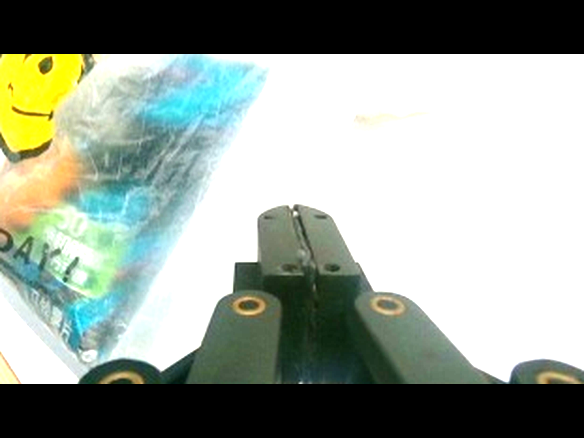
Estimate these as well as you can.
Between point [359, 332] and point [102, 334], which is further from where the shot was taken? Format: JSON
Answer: {"result": "point [102, 334]"}
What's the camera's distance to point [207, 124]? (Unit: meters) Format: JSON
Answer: {"result_m": 0.163}
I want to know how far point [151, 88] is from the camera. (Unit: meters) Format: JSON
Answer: {"result_m": 0.162}
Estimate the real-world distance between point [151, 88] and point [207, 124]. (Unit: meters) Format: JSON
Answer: {"result_m": 0.028}
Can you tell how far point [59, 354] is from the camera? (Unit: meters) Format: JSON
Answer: {"result_m": 0.218}
